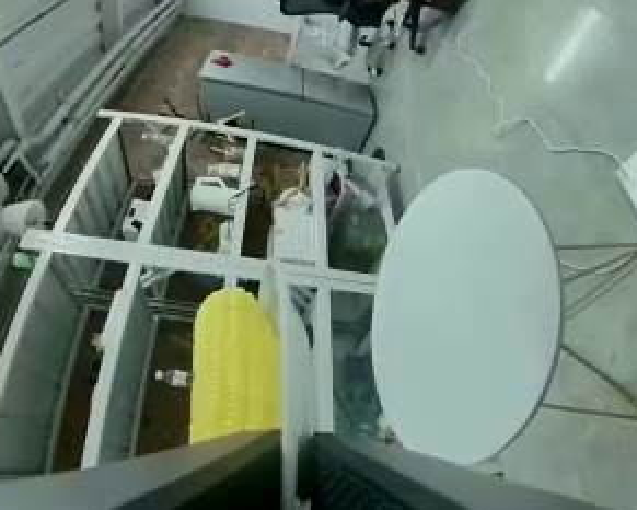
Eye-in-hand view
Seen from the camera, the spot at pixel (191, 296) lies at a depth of 1.9 m.
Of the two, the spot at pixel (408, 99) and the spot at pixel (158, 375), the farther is the spot at pixel (408, 99).
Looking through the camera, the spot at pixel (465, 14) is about 1.5 m away.
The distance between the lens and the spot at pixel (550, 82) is 1.0 m.
